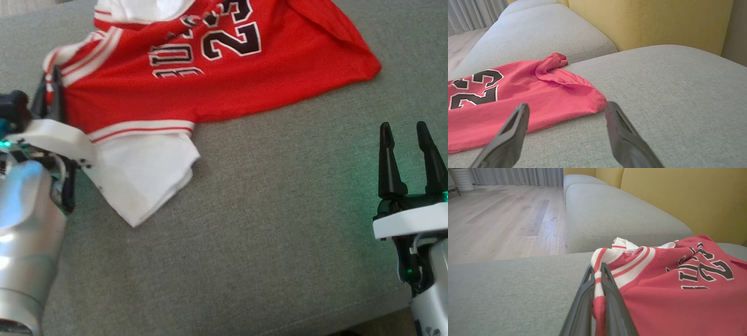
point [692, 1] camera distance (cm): 53.1
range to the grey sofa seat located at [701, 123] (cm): 21.8
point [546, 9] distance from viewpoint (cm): 118.5
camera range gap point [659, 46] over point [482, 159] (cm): 39.6
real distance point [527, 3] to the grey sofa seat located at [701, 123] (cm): 182.7
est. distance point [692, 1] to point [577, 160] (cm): 51.9
